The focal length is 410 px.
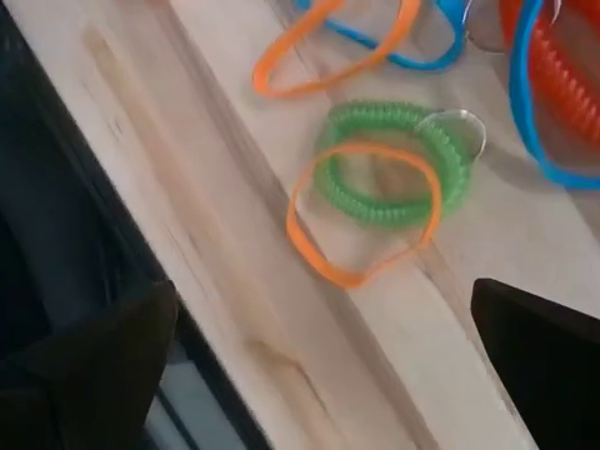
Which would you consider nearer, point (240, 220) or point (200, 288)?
point (240, 220)

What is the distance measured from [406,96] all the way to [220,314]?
142 millimetres

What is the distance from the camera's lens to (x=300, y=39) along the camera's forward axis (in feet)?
0.483

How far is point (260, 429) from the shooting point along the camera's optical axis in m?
0.225

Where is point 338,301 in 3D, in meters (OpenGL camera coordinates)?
(0.016, -0.033, -0.174)

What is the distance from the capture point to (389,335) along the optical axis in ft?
0.550

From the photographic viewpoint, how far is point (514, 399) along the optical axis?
9.1 cm

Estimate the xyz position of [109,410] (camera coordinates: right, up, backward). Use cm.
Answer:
(-3.5, -3.4, -7.4)

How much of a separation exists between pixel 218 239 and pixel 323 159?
73 mm

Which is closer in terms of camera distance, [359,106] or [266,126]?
[359,106]

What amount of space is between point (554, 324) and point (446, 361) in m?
0.087

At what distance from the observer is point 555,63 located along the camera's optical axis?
0.109 meters

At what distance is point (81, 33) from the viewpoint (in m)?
0.201

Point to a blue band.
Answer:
[521,94]

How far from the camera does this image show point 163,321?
96mm

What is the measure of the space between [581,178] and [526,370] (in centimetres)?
6.3

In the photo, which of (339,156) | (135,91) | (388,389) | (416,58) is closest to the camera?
(416,58)

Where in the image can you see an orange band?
(361, 214)

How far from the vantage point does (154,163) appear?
0.204 m
